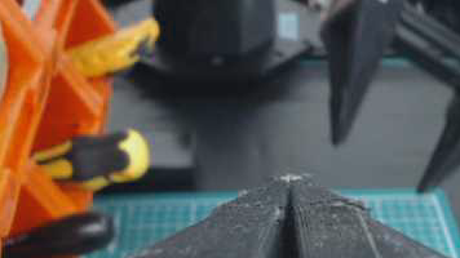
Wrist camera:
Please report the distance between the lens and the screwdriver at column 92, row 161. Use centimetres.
39.7 centimetres.
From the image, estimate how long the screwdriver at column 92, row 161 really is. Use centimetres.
5.1 centimetres.
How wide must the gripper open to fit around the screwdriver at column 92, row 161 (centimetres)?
2.7 centimetres.
